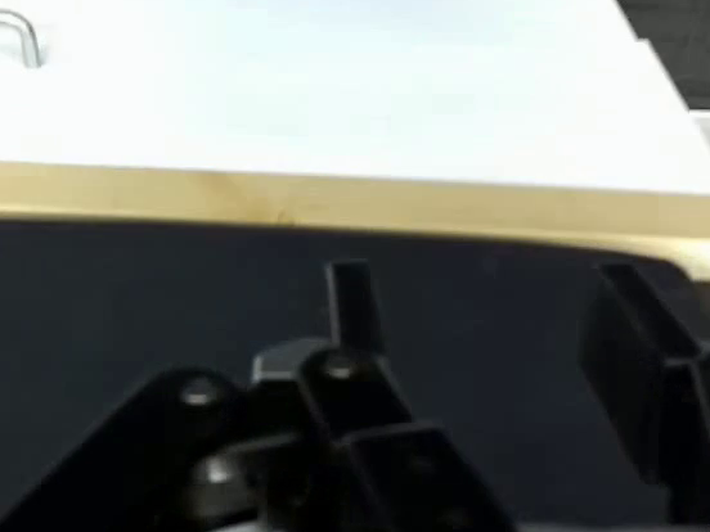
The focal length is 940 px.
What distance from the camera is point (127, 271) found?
0.337 metres

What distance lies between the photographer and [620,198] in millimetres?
405

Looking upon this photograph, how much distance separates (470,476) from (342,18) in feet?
1.616

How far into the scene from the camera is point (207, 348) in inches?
12.07

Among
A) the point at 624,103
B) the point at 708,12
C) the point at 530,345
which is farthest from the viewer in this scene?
the point at 708,12

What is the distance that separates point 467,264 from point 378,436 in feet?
0.845

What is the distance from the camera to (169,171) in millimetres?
403

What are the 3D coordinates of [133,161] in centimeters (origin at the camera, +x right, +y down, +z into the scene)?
(-10.1, -4.8, 42.4)

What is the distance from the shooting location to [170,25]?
0.541 meters

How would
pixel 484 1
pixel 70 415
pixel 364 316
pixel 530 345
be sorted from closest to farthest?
pixel 364 316
pixel 70 415
pixel 530 345
pixel 484 1

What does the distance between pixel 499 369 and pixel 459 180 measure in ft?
0.416

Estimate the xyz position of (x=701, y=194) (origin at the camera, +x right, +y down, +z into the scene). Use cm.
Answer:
(15.0, -3.1, 41.5)

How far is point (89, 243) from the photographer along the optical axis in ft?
1.152

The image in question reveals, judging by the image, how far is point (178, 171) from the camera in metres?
0.403

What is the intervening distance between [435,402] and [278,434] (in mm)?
177

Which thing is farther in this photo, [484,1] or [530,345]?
[484,1]

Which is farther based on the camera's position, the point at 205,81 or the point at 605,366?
the point at 205,81

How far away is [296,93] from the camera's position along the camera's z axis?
483mm

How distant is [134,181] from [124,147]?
41mm

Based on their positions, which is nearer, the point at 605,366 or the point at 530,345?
the point at 605,366

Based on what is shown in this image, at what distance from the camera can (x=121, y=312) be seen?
1.040 feet

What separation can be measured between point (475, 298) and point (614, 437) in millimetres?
75

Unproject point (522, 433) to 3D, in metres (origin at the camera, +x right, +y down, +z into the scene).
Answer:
(0.049, 0.049, 0.282)
